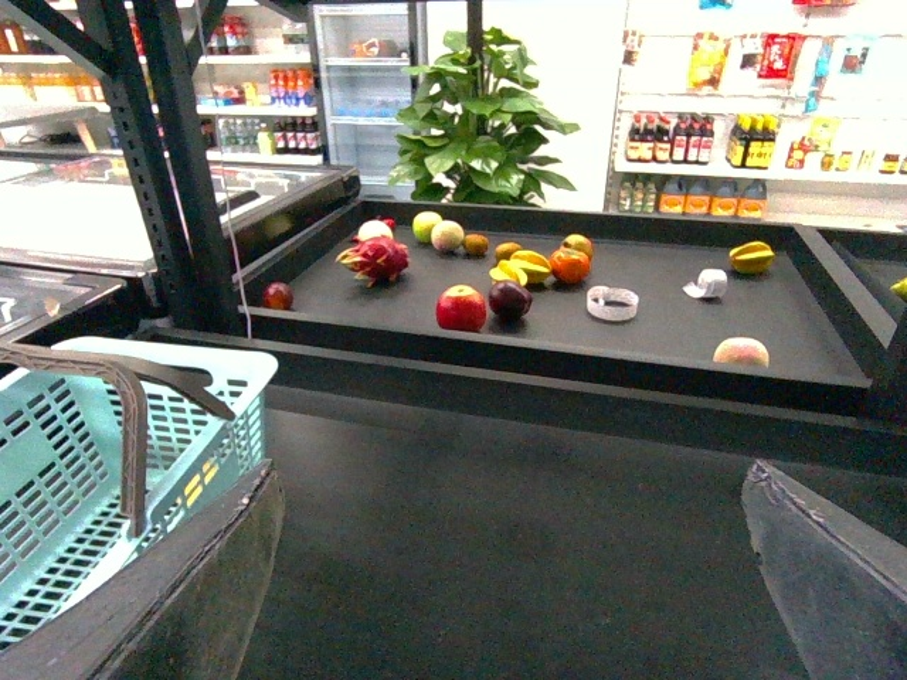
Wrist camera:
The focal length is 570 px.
What distance lies between the basket near (57, 482) and the tips of the gripper in centimetres? A rough figure will do.
=> 6
